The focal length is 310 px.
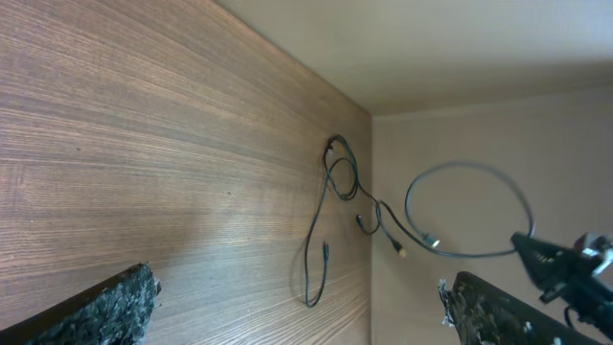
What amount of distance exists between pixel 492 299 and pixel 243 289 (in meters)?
0.495

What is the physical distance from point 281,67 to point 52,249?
0.480 m

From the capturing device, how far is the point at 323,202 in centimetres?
75.9

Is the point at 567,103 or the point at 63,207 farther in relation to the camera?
the point at 567,103

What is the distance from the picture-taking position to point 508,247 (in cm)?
84.5

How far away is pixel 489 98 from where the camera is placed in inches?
34.98

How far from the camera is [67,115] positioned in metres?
0.312

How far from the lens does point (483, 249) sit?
874 mm

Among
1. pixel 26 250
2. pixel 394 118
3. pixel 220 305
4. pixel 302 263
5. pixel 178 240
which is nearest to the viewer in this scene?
pixel 26 250

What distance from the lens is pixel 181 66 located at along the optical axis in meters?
0.430

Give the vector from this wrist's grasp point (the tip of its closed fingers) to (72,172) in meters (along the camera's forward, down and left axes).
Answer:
(0.218, -0.035, 0.239)

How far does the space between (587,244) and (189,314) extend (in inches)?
24.53

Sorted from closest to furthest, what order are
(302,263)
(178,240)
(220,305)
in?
1. (178,240)
2. (220,305)
3. (302,263)

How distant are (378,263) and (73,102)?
0.925m

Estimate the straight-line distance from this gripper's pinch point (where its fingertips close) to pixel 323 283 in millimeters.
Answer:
693

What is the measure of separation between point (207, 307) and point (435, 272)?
0.722 m

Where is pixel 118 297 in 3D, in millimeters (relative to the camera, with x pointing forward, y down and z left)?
(77, 31, 47)

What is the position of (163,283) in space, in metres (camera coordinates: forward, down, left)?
(0.395, 0.140, 0.184)

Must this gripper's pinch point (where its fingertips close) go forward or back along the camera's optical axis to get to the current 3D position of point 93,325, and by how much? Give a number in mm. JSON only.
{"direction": "back", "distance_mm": 27}

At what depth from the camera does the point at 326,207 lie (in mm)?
772

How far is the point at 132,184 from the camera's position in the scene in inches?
14.41

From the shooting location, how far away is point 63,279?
0.998ft

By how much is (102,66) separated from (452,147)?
900 millimetres

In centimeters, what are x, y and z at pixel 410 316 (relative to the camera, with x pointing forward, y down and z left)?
(95.2, 44.2, -31.9)

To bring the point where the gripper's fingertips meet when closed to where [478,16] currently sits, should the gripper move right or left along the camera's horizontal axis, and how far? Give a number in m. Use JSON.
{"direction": "right", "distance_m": 0.293}

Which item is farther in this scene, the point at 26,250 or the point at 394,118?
the point at 394,118
